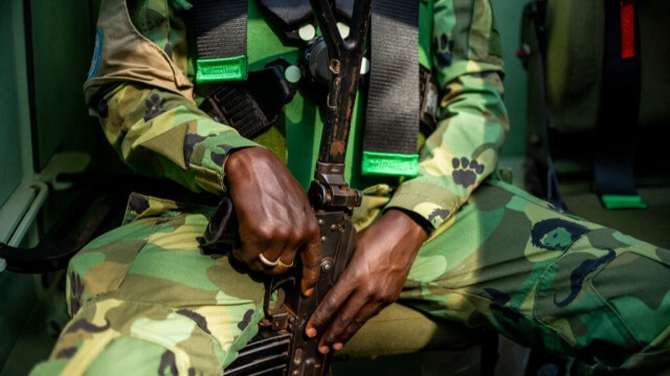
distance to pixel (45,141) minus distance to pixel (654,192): -0.27m
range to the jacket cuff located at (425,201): 1.53m
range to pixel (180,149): 1.42m
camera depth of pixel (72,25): 1.79m
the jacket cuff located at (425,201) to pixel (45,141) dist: 0.72m
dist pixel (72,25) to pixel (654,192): 1.26m
